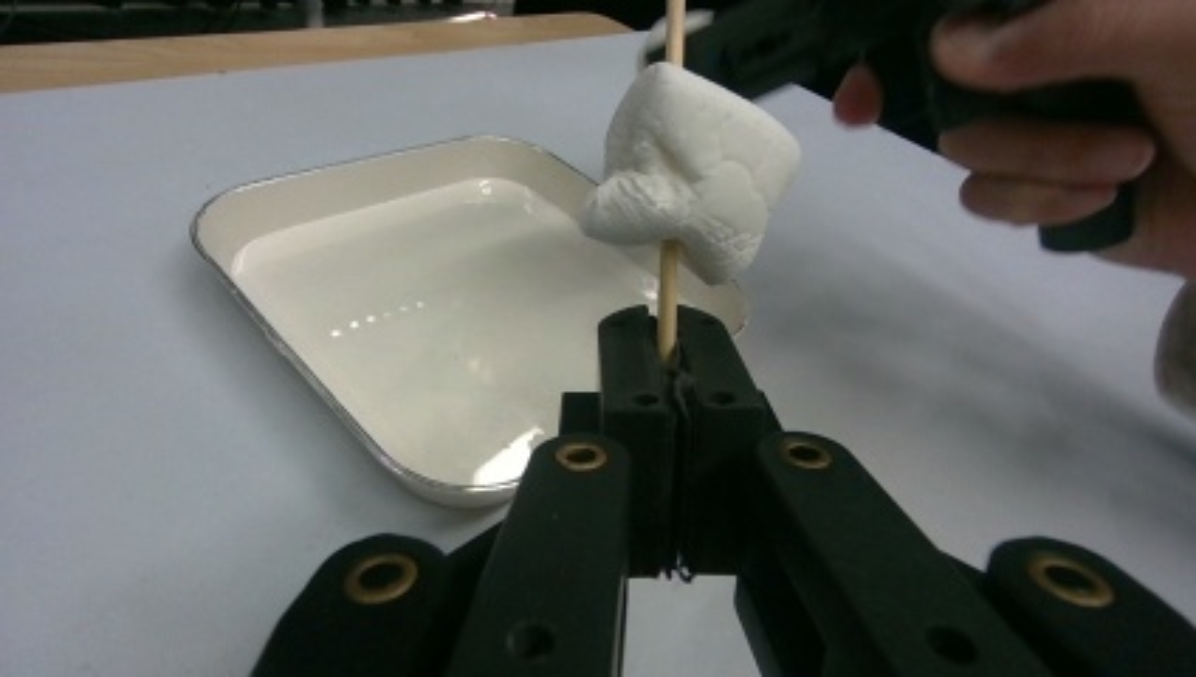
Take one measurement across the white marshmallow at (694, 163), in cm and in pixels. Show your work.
Actual size ≈ 2.6 cm
Endpoints: (656, 245), (729, 92)
Size in the image = √((729 - 656)² + (245 - 92)²) = 170 px
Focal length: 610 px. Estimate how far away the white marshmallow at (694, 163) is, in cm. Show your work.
Distance = focal length × actual size / size in the image = 610 × 2.6 / 170 = 9.3 cm
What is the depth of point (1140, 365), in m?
0.304
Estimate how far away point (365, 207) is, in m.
0.246
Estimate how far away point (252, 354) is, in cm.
18.4
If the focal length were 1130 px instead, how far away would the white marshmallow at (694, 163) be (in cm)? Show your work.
Distance = focal length × actual size / size in the image = 1130 × 2.6 / 170 = 17.3 cm
